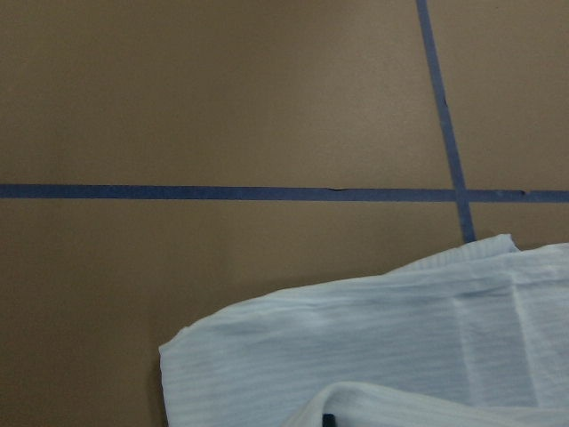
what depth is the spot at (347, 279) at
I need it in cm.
approximately 25.5 cm
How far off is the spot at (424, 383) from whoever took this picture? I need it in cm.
approximately 24.4 cm
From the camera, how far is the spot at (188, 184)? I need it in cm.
approximately 27.4 cm
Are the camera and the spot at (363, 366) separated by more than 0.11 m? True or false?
true
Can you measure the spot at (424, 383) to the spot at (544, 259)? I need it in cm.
approximately 11.9 cm
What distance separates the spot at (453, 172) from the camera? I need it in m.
approximately 0.296 m
